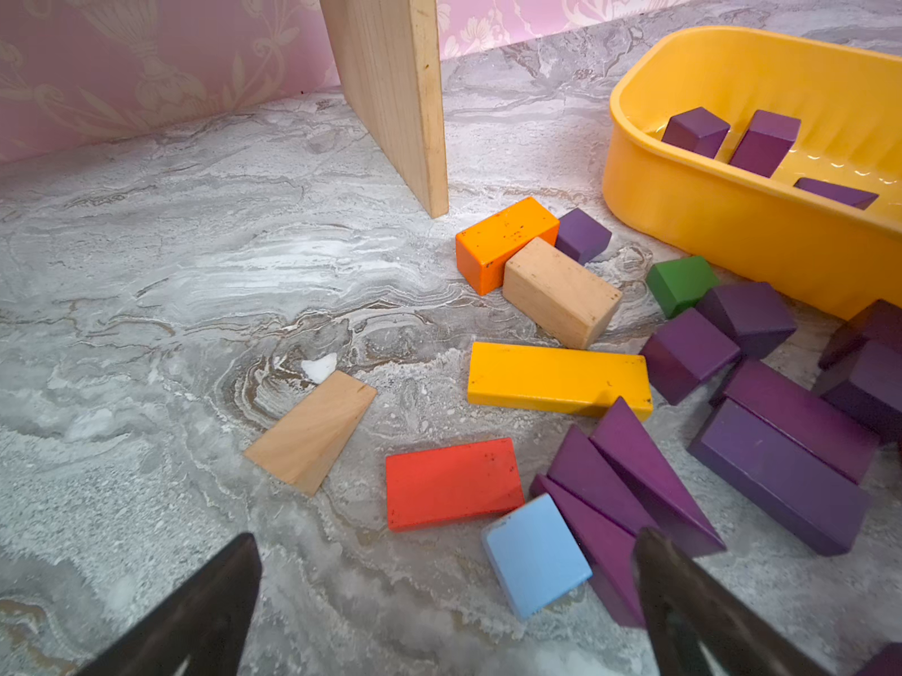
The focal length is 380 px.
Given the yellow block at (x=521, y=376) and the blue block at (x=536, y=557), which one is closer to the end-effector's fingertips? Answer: blue block
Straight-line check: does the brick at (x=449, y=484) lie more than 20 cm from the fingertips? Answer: No.
